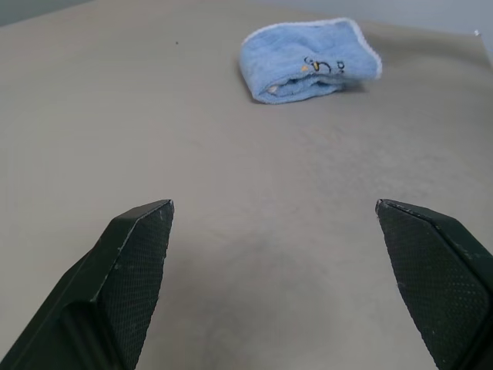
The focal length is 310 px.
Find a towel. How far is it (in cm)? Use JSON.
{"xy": [291, 62], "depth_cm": 32.9}
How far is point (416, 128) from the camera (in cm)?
32.1
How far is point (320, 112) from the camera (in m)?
0.337
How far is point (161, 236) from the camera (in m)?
0.094
